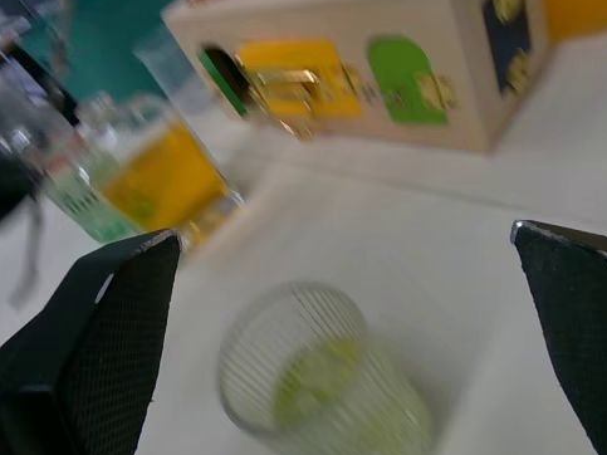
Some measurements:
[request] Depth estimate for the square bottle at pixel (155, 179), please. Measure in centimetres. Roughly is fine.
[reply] 38 cm
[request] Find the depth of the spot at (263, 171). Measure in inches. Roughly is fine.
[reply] 18 in
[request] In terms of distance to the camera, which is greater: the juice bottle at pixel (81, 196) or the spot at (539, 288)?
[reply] the juice bottle at pixel (81, 196)
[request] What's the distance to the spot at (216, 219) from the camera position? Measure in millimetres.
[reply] 430 mm
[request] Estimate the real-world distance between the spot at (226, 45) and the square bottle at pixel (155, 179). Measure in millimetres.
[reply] 145 mm
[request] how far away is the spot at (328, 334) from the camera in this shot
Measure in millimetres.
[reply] 234 mm
